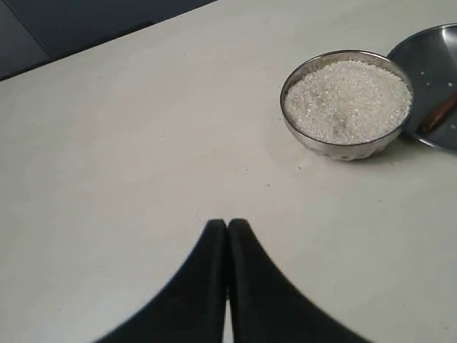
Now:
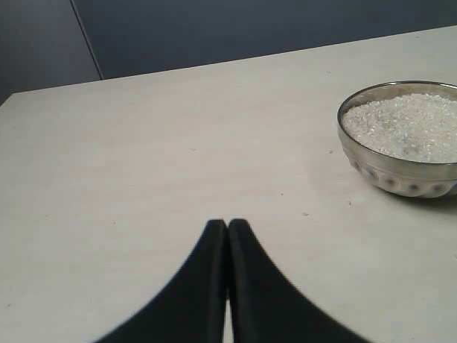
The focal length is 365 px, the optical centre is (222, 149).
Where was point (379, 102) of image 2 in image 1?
[312, 75]
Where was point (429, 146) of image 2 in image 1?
[354, 117]
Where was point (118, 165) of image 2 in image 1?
[101, 165]
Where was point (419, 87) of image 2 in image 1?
[343, 55]
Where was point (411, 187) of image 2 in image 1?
[342, 157]
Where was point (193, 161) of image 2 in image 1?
[166, 148]
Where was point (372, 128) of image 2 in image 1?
[309, 108]
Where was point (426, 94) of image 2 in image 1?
[350, 60]
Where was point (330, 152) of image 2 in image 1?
[279, 119]
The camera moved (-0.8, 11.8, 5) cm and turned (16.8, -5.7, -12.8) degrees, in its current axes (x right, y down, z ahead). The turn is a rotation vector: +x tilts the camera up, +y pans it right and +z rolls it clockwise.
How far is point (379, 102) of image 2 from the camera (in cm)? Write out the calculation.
Same point in image 1: (312, 75)
Lens distortion: small
With the camera's turn undone = (312, 75) rotated by (-16.8, 5.7, 12.8) degrees = (353, 208)
Parallax in y = 208 − 102 = 106 px
Pixels from centre = 208 − 149 = 59 px
Depth = (focal length × move down − pixels from centre × move ahead) ÷ parallax = (365 × 11.8 − 59 × 5) ÷ 106 = (4307 − 295) ÷ 106 = 4012 ÷ 106 = 37.8 cm
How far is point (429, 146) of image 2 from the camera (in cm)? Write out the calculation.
Same point in image 1: (354, 117)
Lens distortion: small
With the camera's turn undone = (354, 117) rotated by (-16.8, 5.7, 12.8) degrees = (393, 262)
Parallax in y = 262 − 146 = 116 px
Pixels from centre = 262 − 149 = 113 px
Depth = (focal length × move down − pixels from centre × move ahead) ÷ parallax = (365 × 11.8 − 113 × 5) ÷ 116 = (4307 − 565) ÷ 116 = 3742 ÷ 116 = 32.3 cm
